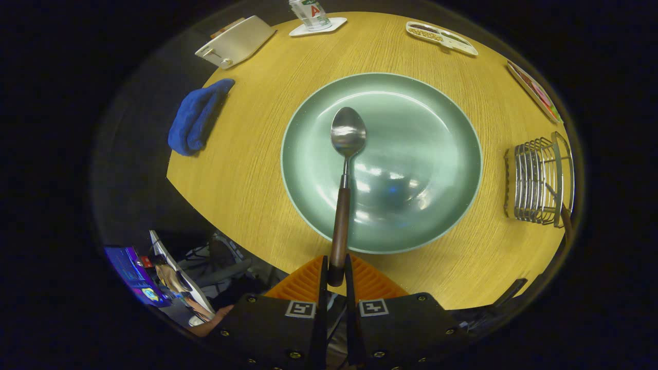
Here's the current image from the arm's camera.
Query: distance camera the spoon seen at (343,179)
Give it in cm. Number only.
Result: 16
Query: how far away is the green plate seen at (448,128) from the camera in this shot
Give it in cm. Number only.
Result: 14
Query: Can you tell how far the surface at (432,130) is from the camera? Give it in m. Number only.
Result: 0.15
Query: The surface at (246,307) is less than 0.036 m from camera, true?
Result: No
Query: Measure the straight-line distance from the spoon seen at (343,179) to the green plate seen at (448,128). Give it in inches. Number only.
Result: 5
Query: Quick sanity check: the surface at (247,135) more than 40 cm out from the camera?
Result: No
